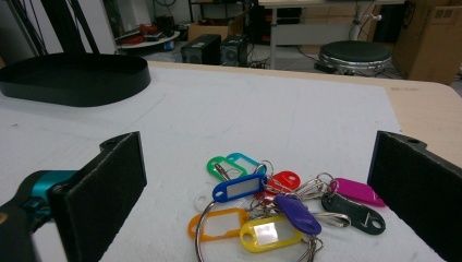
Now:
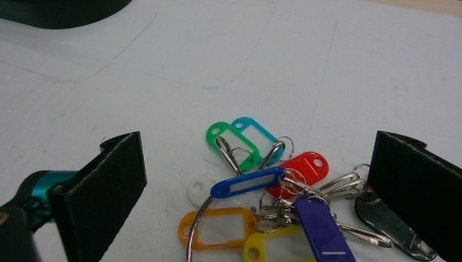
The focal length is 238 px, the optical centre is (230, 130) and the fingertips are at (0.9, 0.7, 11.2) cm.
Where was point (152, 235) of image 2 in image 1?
[166, 235]
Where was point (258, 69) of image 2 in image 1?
[243, 123]
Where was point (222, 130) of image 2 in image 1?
[219, 161]
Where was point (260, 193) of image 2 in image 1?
[250, 201]
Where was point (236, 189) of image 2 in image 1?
[232, 194]
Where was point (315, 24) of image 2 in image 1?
[283, 95]
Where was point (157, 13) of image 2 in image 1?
[166, 94]
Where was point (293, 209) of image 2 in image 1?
[275, 201]
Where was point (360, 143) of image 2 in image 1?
[322, 164]
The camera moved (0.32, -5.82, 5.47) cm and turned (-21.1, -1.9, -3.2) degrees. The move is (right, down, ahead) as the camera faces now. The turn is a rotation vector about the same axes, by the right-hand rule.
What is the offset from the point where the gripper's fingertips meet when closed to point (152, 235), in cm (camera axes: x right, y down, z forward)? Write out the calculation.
Match in image 1: (166, 235)
Lens distortion: small
Without the rotation = (166, 235) rotated by (21.1, 1.9, 3.2) degrees = (176, 138)
Parallax in y = 138 − 235 = -97 px
Pixels from centre = 138 − 130 = 8 px
Depth = (focal length × move down − pixels from centre × move ahead) / parallax = (238 × (-5.82) − 8 × 5.47) / (-97) = (-1385.16 − 43.76) / (-97) = -1428.92 / (-97) = 14.7 cm
Right of the camera = (x − centre x) × depth / focal length = (152 − 230) × 14.7 / 238 = -4.8 cm
Down from the camera = (y − centre y) × depth / focal length = (235 − 130) × 14.7 / 238 = 6.5 cm
Offset = (right, down, depth) − fingertips = (-4.8, 6.5, 14.7) − (0.9, 0.7, 11.2) = (-5.7, 5.8, 3.5) cm
Between the fingers? no
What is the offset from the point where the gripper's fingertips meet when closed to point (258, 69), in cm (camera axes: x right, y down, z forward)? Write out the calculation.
Match in image 1: (243, 123)
Lens distortion: small
Without the rotation = (243, 123) rotated by (21.1, 1.9, 3.2) degrees = (255, 31)
Parallax in y = 31 − 69 = -38 px
Pixels from centre = 31 − 130 = -99 px
Depth = (focal length × move down − pixels from centre × move ahead) / parallax = (238 × (-5.82) − (-99) × 5.47) / (-38) = (-1385.16 − (-541.53)) / (-38) = -843.63 / (-38) = 22.2 cm
Right of the camera = (x − centre x) × depth / focal length = (258 − 230) × 22.2 / 238 = 2.6 cm
Down from the camera = (y − centre y) × depth / focal length = (69 − 130) × 22.2 / 238 = -5.7 cm
Offset = (right, down, depth) − fingertips = (2.6, -5.7, 22.2) − (0.9, 0.7, 11.2) = (1.7, -6.4, 11.0) cm
Between the fingers? no
